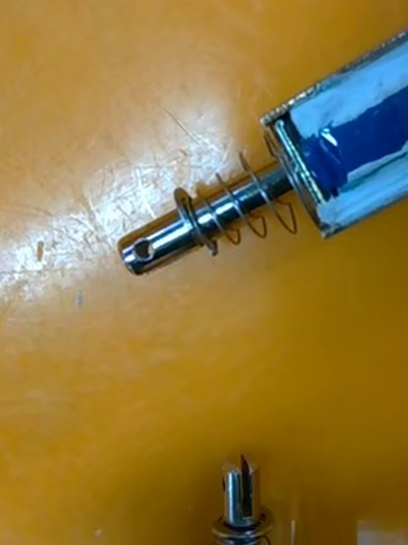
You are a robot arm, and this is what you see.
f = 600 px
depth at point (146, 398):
4 in
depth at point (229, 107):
3 in
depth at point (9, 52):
3 in
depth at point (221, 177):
3 in
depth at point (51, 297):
3 in
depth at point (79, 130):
3 in
